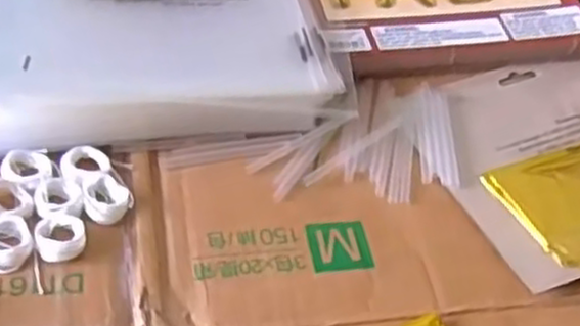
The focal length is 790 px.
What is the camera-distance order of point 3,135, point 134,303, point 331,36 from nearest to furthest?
point 134,303
point 3,135
point 331,36

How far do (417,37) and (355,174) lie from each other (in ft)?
0.399

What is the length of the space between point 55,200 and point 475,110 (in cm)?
26.8

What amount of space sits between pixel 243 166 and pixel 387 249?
0.098m

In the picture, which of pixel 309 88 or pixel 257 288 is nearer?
pixel 257 288

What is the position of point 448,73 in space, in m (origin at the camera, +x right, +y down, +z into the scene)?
(0.106, -0.060, 0.540)

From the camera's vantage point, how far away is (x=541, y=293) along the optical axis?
422mm

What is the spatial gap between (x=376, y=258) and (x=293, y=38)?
0.529 feet

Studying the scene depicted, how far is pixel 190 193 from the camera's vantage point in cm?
45.4

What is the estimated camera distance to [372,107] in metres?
0.510

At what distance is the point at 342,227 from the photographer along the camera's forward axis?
447 mm

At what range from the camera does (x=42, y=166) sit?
0.451 metres

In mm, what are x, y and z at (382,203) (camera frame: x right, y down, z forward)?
(53, 24, 462)

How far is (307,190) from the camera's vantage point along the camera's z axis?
464mm

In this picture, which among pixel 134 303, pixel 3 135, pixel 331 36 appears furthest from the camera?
pixel 331 36

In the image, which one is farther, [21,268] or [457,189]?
[457,189]

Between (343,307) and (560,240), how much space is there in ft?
0.414

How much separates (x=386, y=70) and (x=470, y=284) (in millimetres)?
165

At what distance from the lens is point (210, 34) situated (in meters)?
0.507

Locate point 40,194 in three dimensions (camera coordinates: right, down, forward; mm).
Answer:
(-142, 18, 438)

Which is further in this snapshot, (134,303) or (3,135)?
(3,135)

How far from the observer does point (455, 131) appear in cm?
49.9

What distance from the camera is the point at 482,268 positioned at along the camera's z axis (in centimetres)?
43.2
